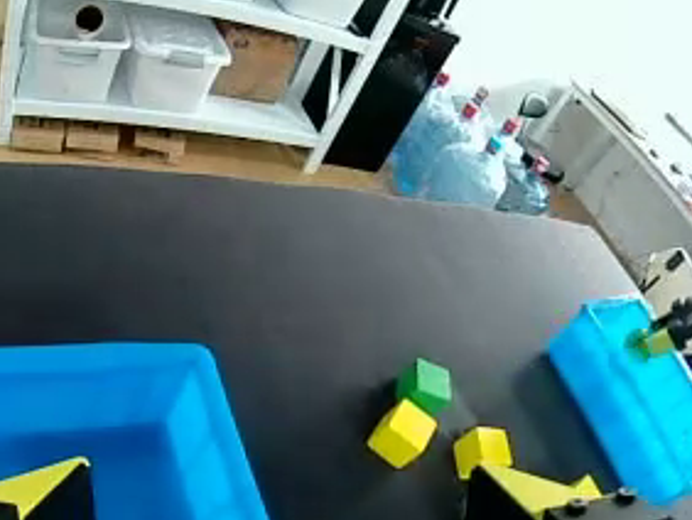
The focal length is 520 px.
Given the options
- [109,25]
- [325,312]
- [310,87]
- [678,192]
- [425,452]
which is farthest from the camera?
[678,192]

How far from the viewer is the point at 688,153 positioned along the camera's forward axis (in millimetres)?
2840

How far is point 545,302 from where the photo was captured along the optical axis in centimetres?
60.3

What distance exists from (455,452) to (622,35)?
3.452 meters

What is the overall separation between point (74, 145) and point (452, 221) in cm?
127.5

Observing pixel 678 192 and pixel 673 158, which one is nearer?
pixel 678 192

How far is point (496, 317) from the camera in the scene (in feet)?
1.725

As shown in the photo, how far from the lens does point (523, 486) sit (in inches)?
3.74

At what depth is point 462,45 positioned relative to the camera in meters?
2.536

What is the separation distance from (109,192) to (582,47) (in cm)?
323.2

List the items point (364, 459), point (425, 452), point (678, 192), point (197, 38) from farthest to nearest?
point (678, 192), point (197, 38), point (425, 452), point (364, 459)

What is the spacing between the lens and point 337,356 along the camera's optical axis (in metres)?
0.379

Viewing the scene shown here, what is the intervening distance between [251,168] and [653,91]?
3115mm

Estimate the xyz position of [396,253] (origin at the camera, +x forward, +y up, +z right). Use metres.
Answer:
(0.512, 0.006, 0.050)

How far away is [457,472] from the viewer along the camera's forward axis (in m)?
0.358

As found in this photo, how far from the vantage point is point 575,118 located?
3078 mm

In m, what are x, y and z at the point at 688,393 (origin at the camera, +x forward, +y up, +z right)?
(0.514, -0.154, 0.422)

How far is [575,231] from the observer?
0.838m

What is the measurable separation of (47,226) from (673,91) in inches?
159.37

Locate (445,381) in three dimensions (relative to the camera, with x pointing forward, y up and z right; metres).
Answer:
(0.380, -0.091, 0.077)

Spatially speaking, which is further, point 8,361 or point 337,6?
point 337,6

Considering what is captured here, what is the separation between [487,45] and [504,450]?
267.5cm
